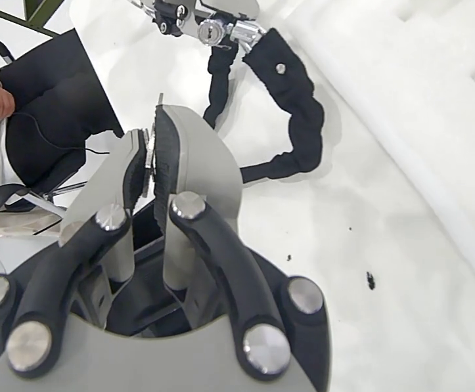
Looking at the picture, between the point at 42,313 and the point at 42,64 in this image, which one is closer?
the point at 42,313

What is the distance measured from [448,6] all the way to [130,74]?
0.403m

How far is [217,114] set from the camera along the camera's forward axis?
14.68 inches

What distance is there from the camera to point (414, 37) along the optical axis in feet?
0.847

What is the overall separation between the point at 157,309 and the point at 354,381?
56.7cm

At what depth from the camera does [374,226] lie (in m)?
0.322

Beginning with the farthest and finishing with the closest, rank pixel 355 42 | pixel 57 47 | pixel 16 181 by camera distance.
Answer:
pixel 16 181 → pixel 57 47 → pixel 355 42

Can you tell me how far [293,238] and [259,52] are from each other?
200 mm

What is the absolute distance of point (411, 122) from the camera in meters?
0.267

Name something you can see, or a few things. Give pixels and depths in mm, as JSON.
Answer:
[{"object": "small round keyhole", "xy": [210, 32], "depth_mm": 210}]

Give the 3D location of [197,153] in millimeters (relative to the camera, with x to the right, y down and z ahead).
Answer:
(-13, -13, 97)

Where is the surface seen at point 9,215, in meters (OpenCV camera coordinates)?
(-0.703, 0.079, 0.862)

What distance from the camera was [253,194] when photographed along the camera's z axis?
376 millimetres

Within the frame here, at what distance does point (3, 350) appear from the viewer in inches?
2.35

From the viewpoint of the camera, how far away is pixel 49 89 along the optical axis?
0.685 metres

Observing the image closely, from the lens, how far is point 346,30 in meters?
0.278

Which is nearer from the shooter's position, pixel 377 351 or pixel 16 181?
pixel 377 351

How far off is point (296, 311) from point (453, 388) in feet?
0.986
